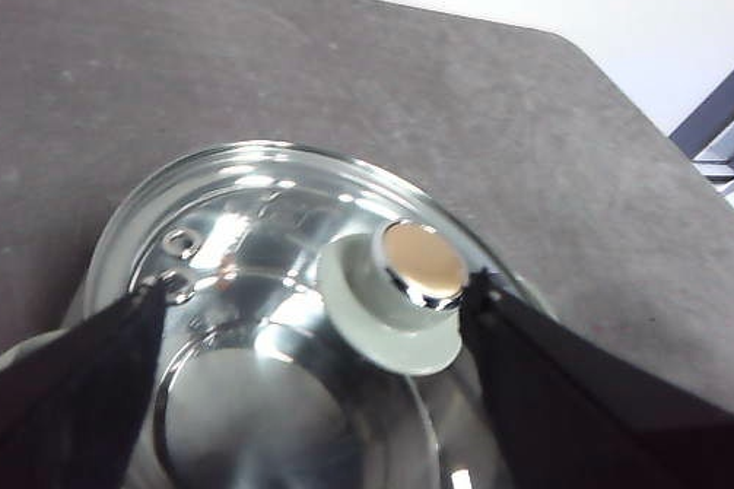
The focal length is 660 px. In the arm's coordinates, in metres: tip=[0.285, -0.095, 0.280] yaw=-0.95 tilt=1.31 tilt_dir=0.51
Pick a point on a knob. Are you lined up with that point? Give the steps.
Knob: pixel (419, 276)
Going straight down, the gripper lands: below the image
Gap right in the image ≈ 0.070 m
Gap up in the image ≈ 0.098 m
Image right, in the arm's axes = (cos(yaw), sin(yaw)) = (cos(-0.95), sin(-0.95)) = (0.582, -0.813)
Image up, in the arm's axes = (-sin(yaw), cos(yaw)) = (0.813, 0.582)
Move = gap right × image right + gap up × image up = 0.070 × (0.582, -0.813) + 0.098 × (0.813, 0.582) = (0.120, 0.000) m
Target = tip + move = (0.285, -0.095) + (0.120, 0.000) = (0.405, -0.095) m
Distance to move = √(0.120² + 0.000²) = 0.120 m
Lined up (within 0.02 m)? 0.120 ≥ 0.02, so no
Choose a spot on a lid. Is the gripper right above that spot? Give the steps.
Lid: pixel (261, 295)
Going straight down, the gripper lands: below the image
Gap right in the image ≈ 0.044 m
Gap up in the image ≈ 0.179 m
Image right, in the arm's axes = (cos(yaw), sin(yaw)) = (cos(-0.95), sin(-0.95)) = (0.582, -0.813)
Image up, in the arm's axes = (-sin(yaw), cos(yaw)) = (0.813, 0.582)
Move = gap right × image right + gap up × image up = 0.044 × (0.582, -0.813) + 0.179 × (0.813, 0.582) = (0.171, 0.068) m
Target = tip + move = (0.285, -0.095) + (0.171, 0.068) = (0.456, -0.027) m
Distance to move = √(0.171² + 0.068²) = 0.184 m
Lined up (within 0.02 m)? 0.184 ≥ 0.02, so no
